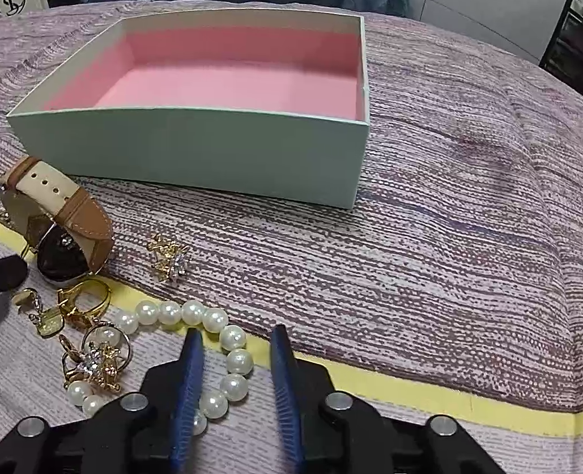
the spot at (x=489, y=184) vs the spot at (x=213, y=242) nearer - the spot at (x=213, y=242)
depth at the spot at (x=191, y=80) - 24 centimetres
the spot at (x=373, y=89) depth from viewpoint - 24 centimetres
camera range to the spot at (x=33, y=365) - 11 centimetres
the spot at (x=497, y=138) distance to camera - 21 centimetres
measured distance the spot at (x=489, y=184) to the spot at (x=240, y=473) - 19 centimetres
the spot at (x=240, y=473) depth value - 9 centimetres
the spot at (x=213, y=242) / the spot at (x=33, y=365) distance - 10 centimetres
